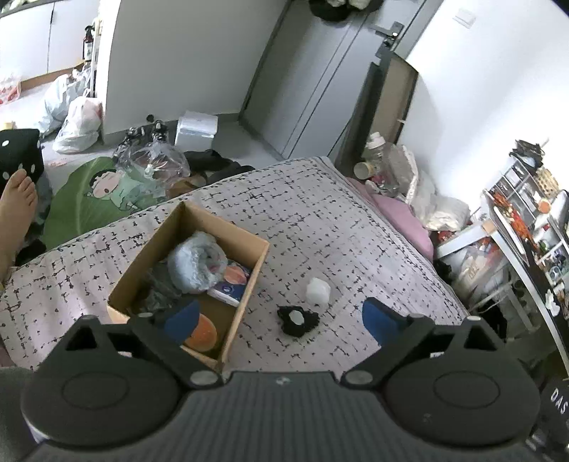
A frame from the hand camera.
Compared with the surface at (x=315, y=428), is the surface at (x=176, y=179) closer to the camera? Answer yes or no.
No

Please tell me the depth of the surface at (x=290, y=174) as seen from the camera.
Around 654 mm

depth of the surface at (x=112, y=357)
Around 59 mm

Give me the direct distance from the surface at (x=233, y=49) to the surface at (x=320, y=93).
Around 543 mm

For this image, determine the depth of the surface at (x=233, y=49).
Around 1156 mm

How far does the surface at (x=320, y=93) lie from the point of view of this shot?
Around 1204 mm

